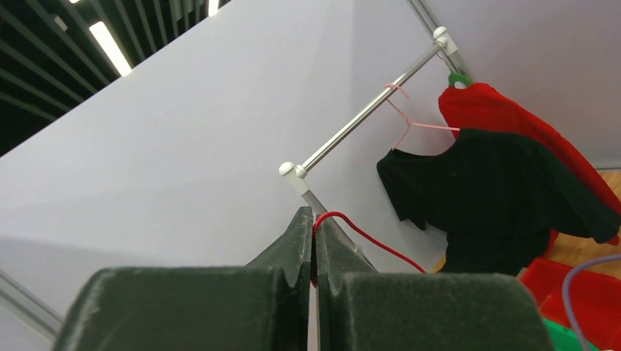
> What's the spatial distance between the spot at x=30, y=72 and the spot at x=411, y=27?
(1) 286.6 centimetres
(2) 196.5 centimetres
(1) 286.6 centimetres
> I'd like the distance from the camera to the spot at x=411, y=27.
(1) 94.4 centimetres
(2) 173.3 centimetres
(1) 94.4 centimetres
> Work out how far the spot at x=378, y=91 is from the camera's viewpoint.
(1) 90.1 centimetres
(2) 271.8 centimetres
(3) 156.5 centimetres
(1) 90.1 centimetres
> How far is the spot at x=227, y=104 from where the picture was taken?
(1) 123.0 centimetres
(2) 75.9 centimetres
(2) 75.9 centimetres
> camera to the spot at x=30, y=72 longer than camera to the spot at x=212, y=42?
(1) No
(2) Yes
(2) Yes
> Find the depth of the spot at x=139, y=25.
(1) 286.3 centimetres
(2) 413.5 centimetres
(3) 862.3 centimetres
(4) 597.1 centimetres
(1) 286.3 centimetres
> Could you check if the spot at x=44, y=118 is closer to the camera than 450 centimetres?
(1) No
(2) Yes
(2) Yes
